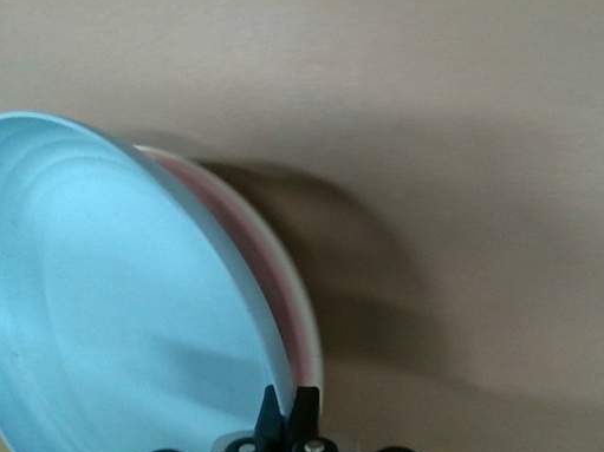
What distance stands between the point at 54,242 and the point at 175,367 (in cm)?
6.7

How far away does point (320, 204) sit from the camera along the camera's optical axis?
0.21 meters

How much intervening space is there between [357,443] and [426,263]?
95 millimetres

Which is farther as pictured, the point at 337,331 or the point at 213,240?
the point at 337,331

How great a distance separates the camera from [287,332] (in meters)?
0.15

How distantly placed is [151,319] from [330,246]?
82 millimetres

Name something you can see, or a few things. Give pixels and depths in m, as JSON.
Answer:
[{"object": "blue plate", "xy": [109, 313], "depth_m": 0.179}]

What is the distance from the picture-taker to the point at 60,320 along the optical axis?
0.19 meters

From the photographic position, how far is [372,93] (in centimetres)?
19.0

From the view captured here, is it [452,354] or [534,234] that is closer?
[534,234]

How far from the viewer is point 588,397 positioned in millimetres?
168

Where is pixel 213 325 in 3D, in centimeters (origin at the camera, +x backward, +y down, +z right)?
(-15.6, 3.4, -3.0)

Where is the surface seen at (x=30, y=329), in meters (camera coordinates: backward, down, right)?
(-0.198, 0.045, -0.116)

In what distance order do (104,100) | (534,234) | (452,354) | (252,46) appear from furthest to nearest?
(104,100) > (252,46) > (452,354) > (534,234)

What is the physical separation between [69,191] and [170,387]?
3.22 inches

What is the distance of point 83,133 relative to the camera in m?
0.15

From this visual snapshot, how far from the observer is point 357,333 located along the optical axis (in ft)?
0.68

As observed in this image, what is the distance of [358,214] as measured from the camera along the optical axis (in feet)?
0.66
